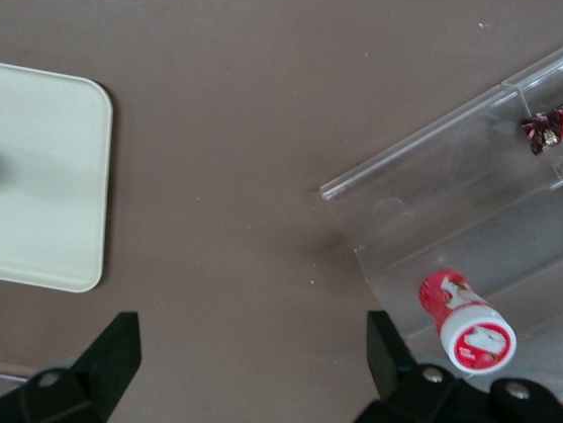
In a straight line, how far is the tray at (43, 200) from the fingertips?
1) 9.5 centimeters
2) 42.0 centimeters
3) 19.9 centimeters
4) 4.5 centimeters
2
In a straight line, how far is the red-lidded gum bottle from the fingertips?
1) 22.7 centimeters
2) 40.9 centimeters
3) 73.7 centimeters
1
